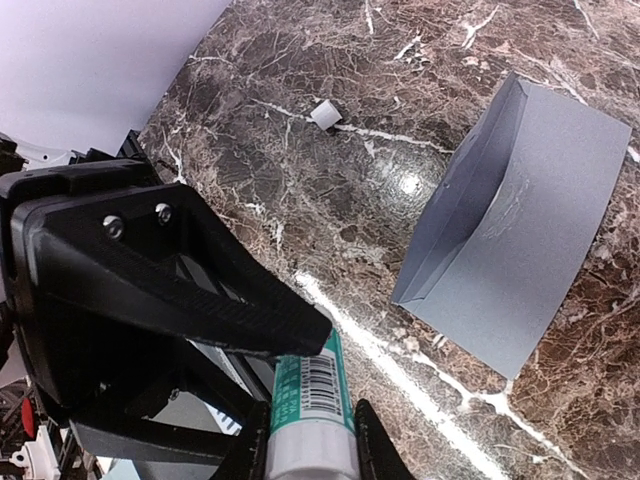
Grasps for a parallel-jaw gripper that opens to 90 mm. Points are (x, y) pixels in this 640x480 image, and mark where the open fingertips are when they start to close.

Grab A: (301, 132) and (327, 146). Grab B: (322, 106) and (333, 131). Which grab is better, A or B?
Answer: B

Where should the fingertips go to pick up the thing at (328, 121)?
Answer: [[317, 102], [341, 136]]

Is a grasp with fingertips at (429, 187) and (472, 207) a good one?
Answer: Yes

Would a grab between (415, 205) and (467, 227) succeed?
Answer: Yes

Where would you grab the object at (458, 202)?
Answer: [[419, 195], [487, 185]]

